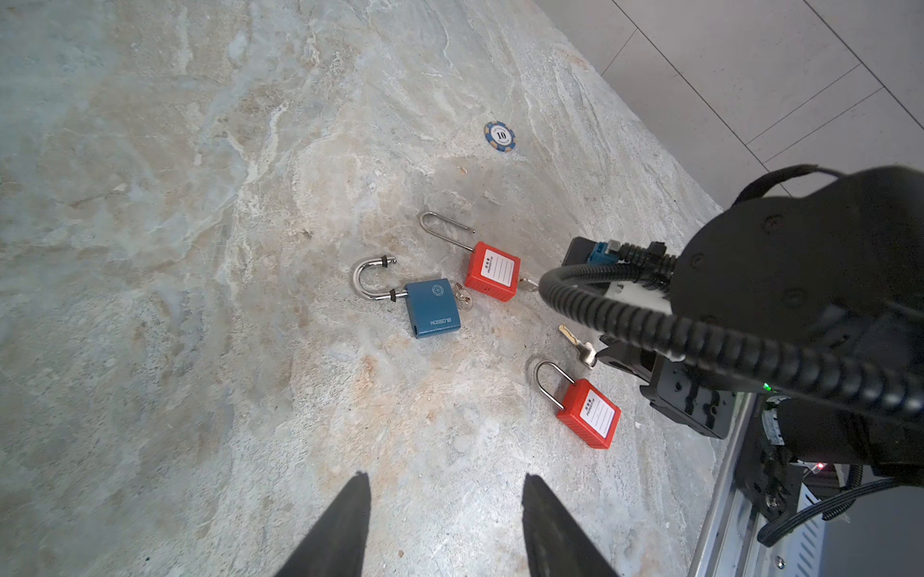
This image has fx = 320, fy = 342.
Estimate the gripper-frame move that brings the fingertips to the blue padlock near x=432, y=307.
9 mm left, then 34 mm down, then 181 mm forward
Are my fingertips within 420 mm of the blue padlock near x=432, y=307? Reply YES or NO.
YES
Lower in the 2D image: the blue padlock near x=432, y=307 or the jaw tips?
the jaw tips
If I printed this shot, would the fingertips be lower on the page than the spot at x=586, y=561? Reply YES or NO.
NO
